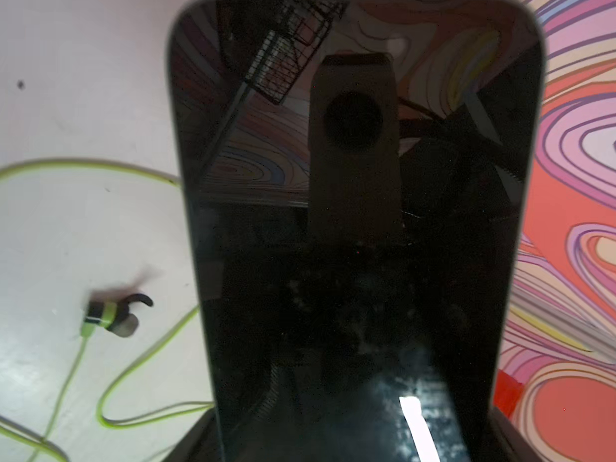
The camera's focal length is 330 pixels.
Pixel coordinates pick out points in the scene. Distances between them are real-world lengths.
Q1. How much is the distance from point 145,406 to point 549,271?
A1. My estimate is 692 millimeters.

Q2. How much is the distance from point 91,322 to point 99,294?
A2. My estimate is 13 millimeters.

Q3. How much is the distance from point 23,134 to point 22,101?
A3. My estimate is 12 millimeters.

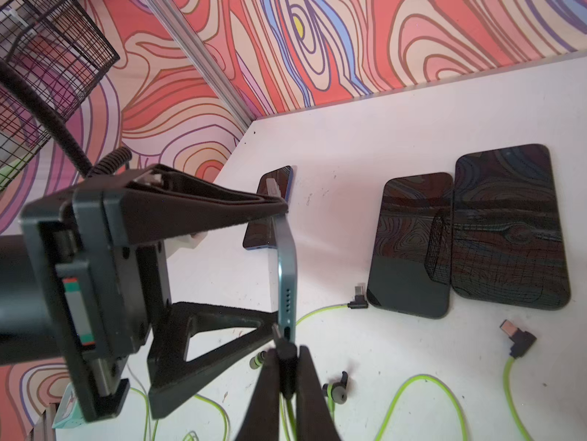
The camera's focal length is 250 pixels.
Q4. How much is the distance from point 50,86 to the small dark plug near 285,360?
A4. My estimate is 555 millimeters.

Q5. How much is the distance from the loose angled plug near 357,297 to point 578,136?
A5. My estimate is 252 millimeters.

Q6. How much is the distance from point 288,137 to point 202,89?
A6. My estimate is 277 millimeters.

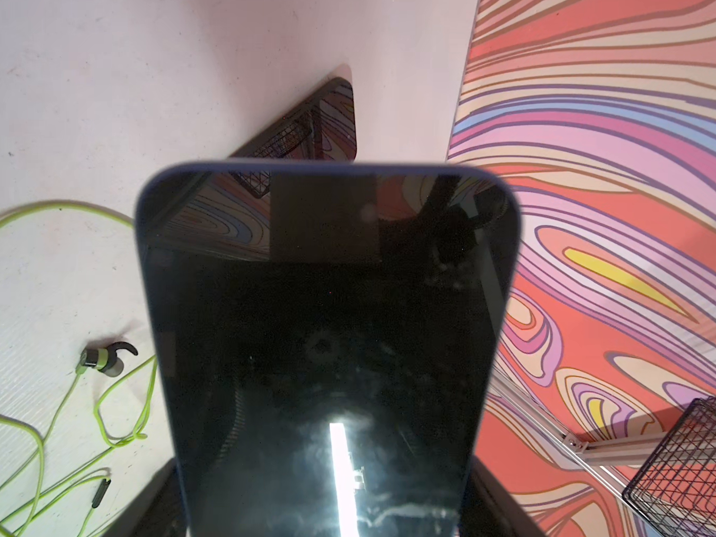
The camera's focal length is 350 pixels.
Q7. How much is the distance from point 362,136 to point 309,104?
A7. My estimate is 83 millimeters.

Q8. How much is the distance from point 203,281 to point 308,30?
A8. My estimate is 188 millimeters.

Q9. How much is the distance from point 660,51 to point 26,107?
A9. My estimate is 420 millimeters.

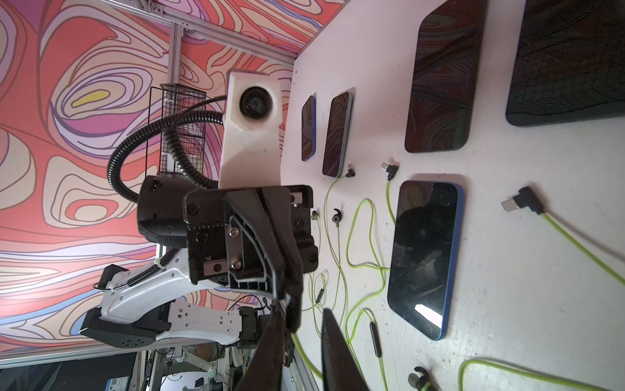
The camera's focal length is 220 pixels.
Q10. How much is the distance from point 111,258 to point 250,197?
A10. My estimate is 842 millimeters.

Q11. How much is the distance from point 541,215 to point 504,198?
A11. My estimate is 26 millimeters.

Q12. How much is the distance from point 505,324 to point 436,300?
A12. My estimate is 56 millimeters.

